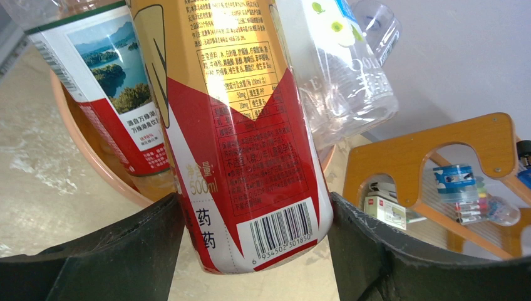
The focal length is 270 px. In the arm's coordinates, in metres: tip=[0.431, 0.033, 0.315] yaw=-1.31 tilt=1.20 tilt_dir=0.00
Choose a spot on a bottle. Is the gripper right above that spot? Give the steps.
Bottle: pixel (257, 207)
Spot straight below the gripper: (255, 196)
Error right in the picture ≈ -0.021 m
Error up in the picture ≈ -0.009 m
Picture right, in the arm's axes = (cos(yaw), sin(yaw)) = (cos(-1.31), sin(-1.31)) = (0.258, -0.966)
Picture up, in the arm's axes = (-sin(yaw), cos(yaw)) = (0.966, 0.258)
Move = error right × picture right + error up × picture up = -0.021 × (0.258, -0.966) + (-0.009) × (0.966, 0.258) = (-0.014, 0.018) m
Goal = tip + move = (0.431, 0.033) + (-0.014, 0.018) = (0.417, 0.051) m
Distance to move = √((-0.014)² + 0.018²) = 0.023 m
Lined up (within 0.02 m)? 0.023 ≥ 0.02, so no
